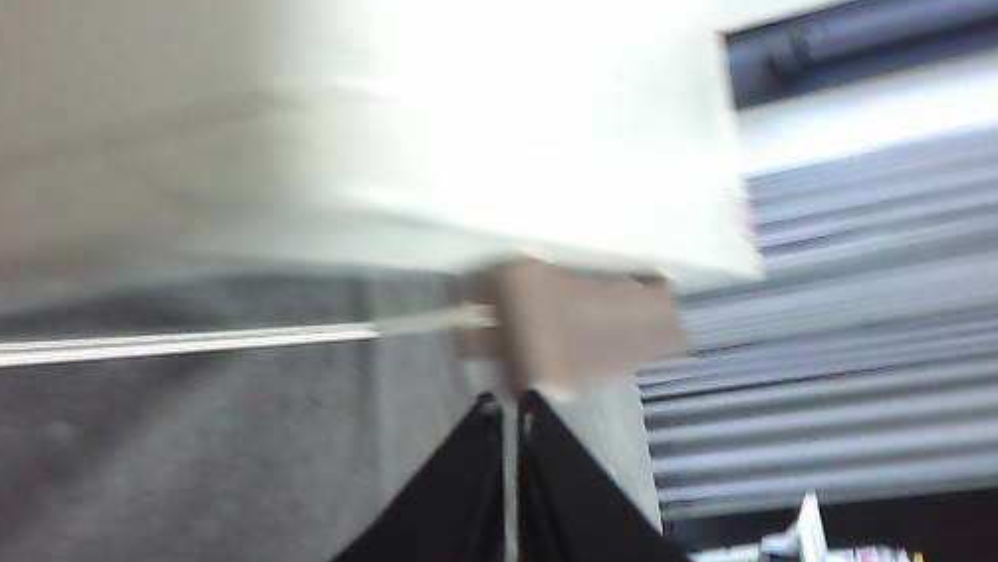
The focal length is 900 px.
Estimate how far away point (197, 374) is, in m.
0.360
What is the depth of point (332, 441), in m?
0.437
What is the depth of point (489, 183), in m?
0.149
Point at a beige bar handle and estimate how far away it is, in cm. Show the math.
Location: (576, 322)
Endpoints: (575, 268), (599, 383)
Apparent size = sqrt((599 - 575)^2 + (383 - 268)^2) = 117 px
True size ≈ 2.5 cm
Depth = focal length * true size / apparent size = 900 * 2.5 / 117 = 19.2 cm
